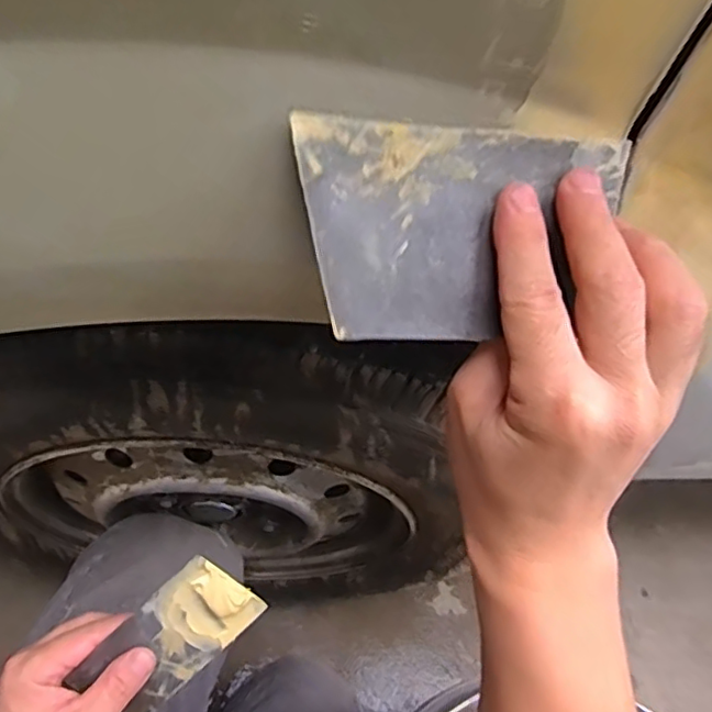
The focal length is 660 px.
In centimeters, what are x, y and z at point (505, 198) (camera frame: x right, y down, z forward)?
(5.1, -5.4, 24.6)

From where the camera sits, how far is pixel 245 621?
1.284 feet

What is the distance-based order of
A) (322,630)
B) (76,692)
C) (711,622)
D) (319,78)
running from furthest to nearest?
(711,622)
(322,630)
(76,692)
(319,78)

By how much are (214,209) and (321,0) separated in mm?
74

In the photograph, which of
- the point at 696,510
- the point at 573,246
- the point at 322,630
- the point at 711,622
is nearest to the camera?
the point at 573,246

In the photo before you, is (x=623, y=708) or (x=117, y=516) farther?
(x=117, y=516)

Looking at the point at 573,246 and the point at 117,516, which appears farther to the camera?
the point at 117,516

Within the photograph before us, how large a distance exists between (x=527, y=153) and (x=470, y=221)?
1.21 inches

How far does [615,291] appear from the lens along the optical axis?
23.1 cm

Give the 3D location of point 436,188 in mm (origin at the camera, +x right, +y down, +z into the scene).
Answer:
(27, -57, 243)

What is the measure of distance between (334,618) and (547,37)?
0.791 metres

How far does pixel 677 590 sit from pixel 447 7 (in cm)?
96.4

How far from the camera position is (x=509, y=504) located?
253 mm

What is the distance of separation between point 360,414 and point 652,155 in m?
0.206

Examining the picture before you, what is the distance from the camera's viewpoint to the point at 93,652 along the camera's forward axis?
343 mm

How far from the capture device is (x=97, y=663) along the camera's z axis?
347mm

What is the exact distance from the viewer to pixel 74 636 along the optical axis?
34.1cm

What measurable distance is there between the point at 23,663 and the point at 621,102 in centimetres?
38.4

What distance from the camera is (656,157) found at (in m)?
0.267

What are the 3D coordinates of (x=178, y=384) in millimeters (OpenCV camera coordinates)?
(-104, 16, 373)

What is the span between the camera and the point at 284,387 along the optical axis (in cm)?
38.6

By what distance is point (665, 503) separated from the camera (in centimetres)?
110.9

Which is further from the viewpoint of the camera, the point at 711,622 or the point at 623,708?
the point at 711,622
